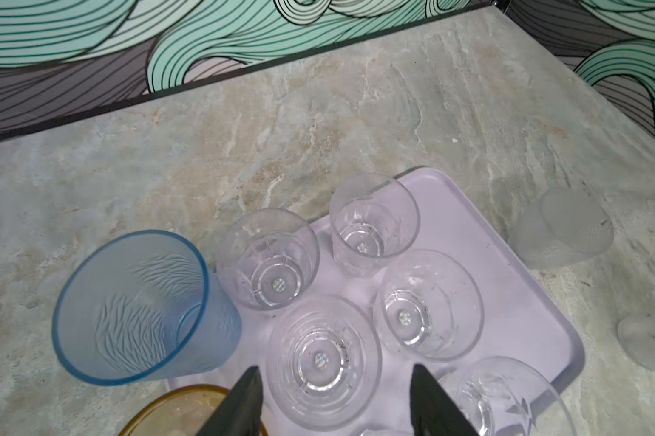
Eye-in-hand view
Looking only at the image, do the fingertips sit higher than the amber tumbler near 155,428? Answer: Yes.
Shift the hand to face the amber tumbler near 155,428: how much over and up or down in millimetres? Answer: Left 90 millimeters, then down 67 millimeters.
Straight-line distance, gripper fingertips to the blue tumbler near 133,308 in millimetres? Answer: 197 millimeters.
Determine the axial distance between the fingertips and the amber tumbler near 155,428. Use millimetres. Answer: 23 millimeters.
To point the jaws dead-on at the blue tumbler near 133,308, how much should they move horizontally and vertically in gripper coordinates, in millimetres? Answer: Left 152 millimeters, then down 70 millimeters.
